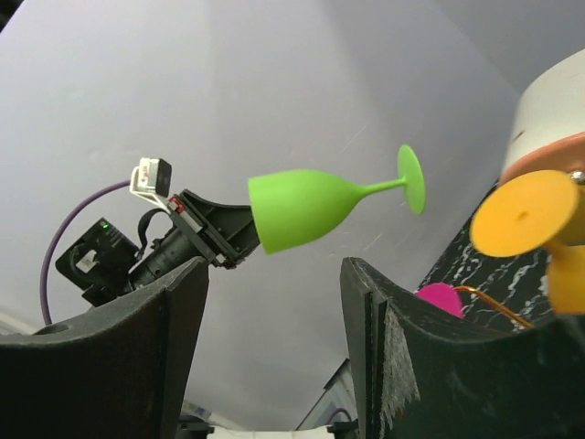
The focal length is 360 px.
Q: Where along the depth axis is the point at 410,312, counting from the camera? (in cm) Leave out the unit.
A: 8.4
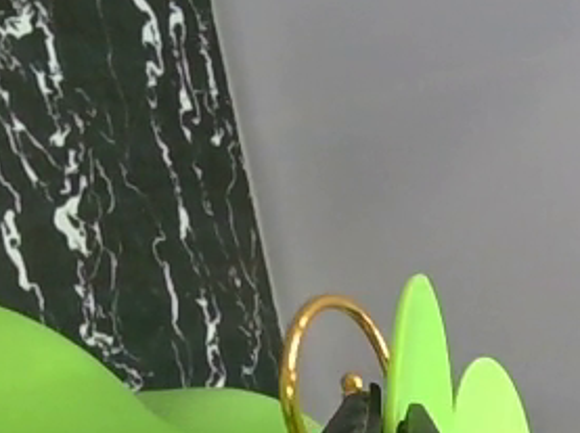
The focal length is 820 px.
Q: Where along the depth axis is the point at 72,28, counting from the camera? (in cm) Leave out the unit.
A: 64.2
